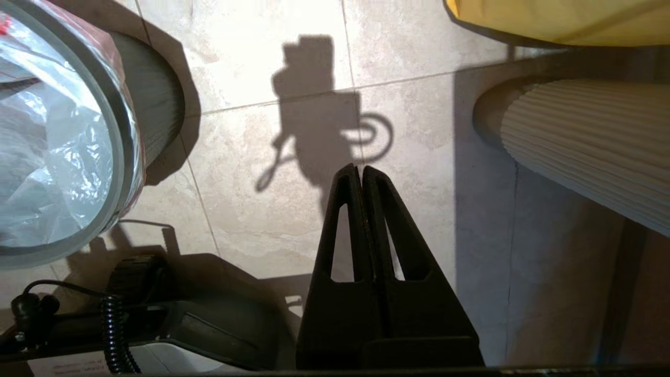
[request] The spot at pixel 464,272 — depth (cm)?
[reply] about 74.5 centimetres
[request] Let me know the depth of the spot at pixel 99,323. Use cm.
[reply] about 44.6 centimetres
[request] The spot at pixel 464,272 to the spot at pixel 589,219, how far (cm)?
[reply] about 29.4 centimetres
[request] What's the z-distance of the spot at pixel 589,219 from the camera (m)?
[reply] about 0.730 metres
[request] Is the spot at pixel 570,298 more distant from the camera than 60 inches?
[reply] no
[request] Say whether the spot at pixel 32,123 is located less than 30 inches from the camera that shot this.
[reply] yes
